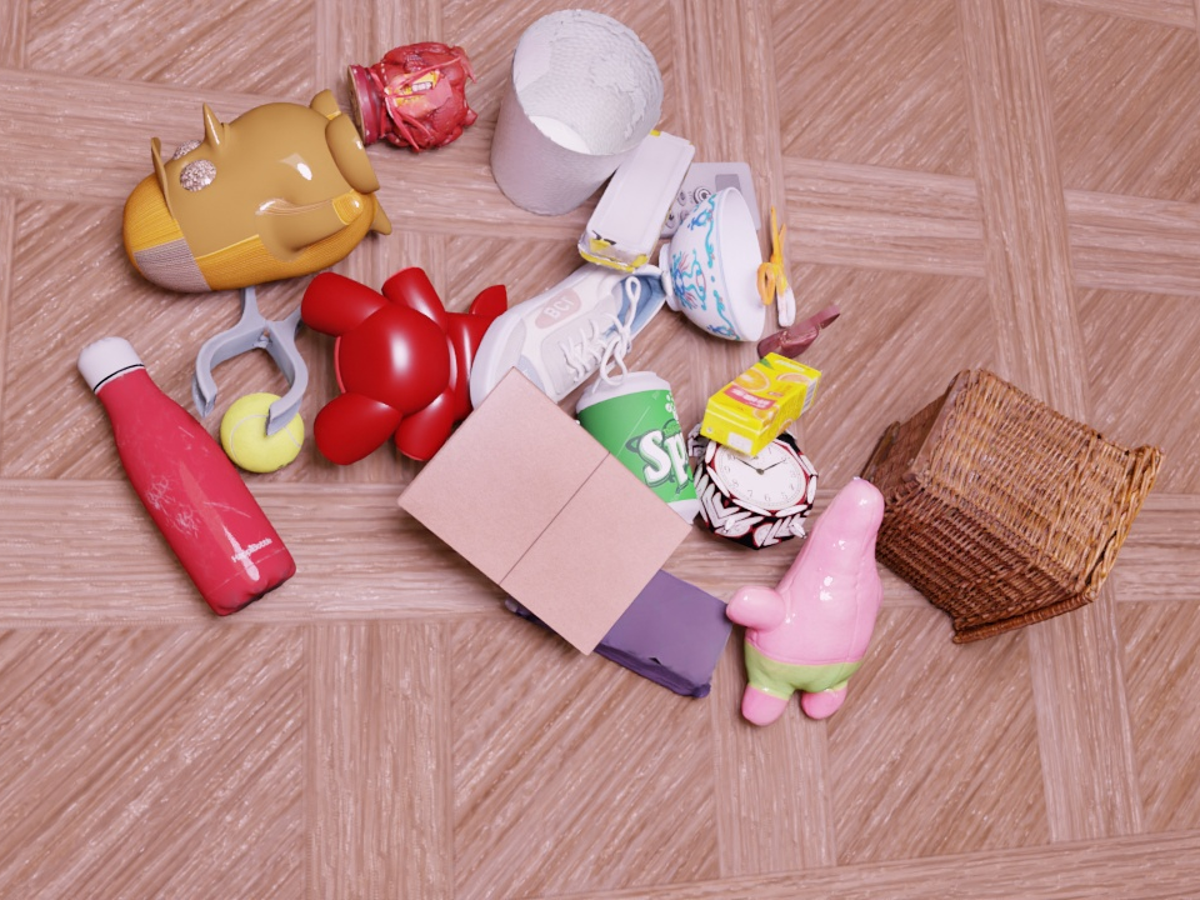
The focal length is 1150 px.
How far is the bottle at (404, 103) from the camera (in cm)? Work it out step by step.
Edges: (349, 78), (473, 78)
True size parallel to the image plane ≈ 11.1 cm
Size in the image = 473 - 349 = 124 px
Distance = focal length · true size / size in the image = 1150 · 11.1 / 124 = 102.9 cm
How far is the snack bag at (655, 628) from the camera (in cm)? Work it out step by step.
Edges: (603, 636), (710, 689)
True size parallel to the image plane ≈ 10.6 cm
Size in the image = √((710 - 603)² + (689 - 636)²) = 119 px
Distance = focal length · true size / size in the image = 1150 · 10.6 / 119 = 102.4 cm
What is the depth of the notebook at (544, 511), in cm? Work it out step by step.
Edges: (455, 433), (642, 591)
True size parallel to the image plane ≈ 20.1 cm
Size in the image = √((642 - 455)² + (591 - 433)²) = 245 px
Distance = focal length · true size / size in the image = 1150 · 20.1 / 245 = 94.3 cm
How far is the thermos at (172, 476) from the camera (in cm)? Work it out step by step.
Edges: (95, 341), (260, 598)
True size parallel to the image plane ≈ 24.2 cm
Size in the image = √((260 - 95)² + (598 - 341)²) = 305 px
Distance = focal length · true size / size in the image = 1150 · 24.2 / 305 = 91.2 cm
